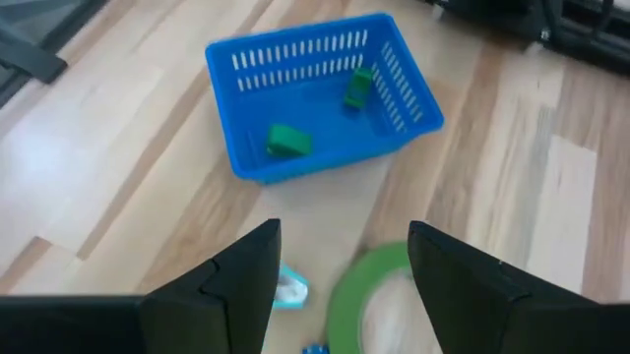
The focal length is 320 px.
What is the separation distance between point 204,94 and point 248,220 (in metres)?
0.125

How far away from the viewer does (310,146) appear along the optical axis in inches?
10.35

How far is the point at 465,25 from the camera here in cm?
34.1

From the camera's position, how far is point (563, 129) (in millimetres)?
302

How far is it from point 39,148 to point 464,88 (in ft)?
1.240

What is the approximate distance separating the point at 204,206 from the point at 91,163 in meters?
0.101

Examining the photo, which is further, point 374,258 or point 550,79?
point 550,79

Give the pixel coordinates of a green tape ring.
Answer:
(379, 294)

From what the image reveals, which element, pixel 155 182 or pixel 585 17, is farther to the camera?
pixel 585 17

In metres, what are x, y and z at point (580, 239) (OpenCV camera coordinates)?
(0.218, 0.050, 0.263)

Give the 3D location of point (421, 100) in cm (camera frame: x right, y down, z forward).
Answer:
(7.9, -5.9, 24.1)

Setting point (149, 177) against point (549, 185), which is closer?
point (149, 177)

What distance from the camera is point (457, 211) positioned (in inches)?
10.43

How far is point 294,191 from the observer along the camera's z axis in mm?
261

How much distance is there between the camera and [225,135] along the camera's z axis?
0.209 m

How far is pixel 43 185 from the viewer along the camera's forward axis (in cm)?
24.8

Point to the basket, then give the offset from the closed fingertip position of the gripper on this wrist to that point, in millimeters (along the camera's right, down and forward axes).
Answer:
(315,93), offset (-12, -97, 185)

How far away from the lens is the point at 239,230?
24.7cm

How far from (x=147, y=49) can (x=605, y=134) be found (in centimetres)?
44.4
